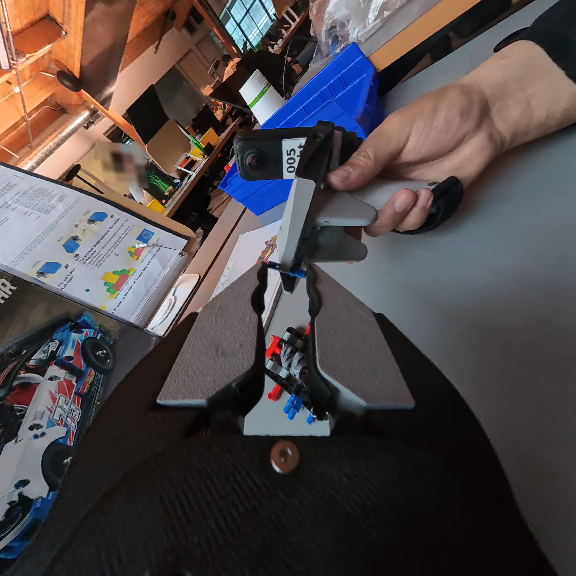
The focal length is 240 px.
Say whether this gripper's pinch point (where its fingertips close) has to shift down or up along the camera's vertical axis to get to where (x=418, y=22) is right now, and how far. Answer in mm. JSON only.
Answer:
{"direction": "up", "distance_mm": 390}

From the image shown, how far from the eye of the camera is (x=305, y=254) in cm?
17.1

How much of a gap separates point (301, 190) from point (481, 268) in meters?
0.147

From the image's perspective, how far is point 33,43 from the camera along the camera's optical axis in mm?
3780

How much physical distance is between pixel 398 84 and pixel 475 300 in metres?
0.527

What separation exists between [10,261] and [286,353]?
54.8 cm

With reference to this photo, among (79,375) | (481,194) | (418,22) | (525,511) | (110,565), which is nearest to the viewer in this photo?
(110,565)

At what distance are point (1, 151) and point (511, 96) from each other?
7.671 meters

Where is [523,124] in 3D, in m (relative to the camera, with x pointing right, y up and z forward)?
(0.168, 0.117, 0.172)

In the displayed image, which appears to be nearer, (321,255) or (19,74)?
(321,255)

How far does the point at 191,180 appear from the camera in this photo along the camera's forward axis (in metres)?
1.781

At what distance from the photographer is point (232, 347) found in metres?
0.079

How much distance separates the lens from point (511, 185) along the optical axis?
201mm

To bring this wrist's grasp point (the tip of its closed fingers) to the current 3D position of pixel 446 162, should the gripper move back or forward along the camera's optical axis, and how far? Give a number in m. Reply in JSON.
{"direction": "forward", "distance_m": 0.030}

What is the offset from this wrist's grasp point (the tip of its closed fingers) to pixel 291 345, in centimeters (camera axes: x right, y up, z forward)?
(0.3, -7.0, 8.1)

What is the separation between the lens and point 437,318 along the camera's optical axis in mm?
182

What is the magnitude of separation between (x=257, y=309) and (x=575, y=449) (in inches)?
6.32

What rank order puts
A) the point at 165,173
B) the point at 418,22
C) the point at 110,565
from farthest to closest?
the point at 165,173 > the point at 418,22 > the point at 110,565

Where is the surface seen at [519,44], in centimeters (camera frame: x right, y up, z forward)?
(15.9, 16.7, 16.6)

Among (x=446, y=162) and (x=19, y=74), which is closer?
(x=446, y=162)

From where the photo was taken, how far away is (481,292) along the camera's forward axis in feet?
0.568

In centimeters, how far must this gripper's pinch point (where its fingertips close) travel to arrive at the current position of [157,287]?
41.3

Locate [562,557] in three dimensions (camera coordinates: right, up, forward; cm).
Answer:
(11.3, -11.1, 10.0)

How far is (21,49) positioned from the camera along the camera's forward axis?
144.78 inches

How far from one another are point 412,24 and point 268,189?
0.330 metres

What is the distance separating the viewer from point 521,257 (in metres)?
0.168

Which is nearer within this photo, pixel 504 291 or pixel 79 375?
pixel 504 291
